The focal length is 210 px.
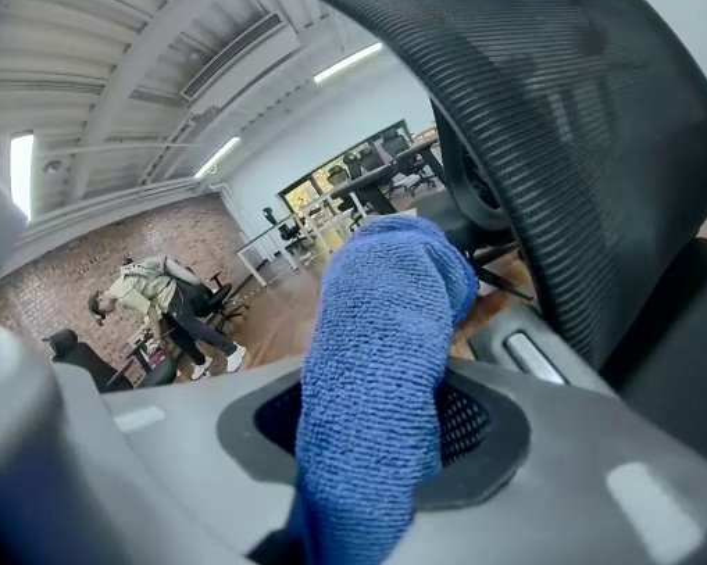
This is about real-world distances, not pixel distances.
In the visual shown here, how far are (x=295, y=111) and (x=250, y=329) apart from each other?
12.852ft

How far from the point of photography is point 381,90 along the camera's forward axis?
10.751 feet

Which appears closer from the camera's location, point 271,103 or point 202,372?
point 202,372

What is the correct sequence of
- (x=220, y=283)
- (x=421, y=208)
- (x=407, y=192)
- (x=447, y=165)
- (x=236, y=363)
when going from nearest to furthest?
(x=447, y=165), (x=421, y=208), (x=236, y=363), (x=220, y=283), (x=407, y=192)

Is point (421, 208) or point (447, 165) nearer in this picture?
point (447, 165)

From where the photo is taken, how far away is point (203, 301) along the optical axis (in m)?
2.475

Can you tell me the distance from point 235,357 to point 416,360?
2091 mm

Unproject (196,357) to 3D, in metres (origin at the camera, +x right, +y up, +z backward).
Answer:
(-1.636, -0.829, -1.938)

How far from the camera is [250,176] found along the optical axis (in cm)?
441.6

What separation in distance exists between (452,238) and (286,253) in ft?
10.006

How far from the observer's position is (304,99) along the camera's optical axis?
10.147 ft

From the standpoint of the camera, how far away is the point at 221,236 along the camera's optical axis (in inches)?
176.25

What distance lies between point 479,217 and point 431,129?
1.214 meters

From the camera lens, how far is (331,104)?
350.4 centimetres

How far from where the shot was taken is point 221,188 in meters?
4.388

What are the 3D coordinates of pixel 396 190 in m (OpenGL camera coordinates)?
(0.899, 1.926, -4.073)

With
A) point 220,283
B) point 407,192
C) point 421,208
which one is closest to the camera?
point 421,208

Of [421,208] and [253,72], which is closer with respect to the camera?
[421,208]

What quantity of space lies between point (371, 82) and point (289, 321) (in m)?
4.757

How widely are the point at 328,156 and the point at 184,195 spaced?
3347mm

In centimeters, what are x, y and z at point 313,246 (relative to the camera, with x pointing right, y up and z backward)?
(-79.5, 69.5, -404.0)

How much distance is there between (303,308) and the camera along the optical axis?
1.958m

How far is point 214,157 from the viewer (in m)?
2.991
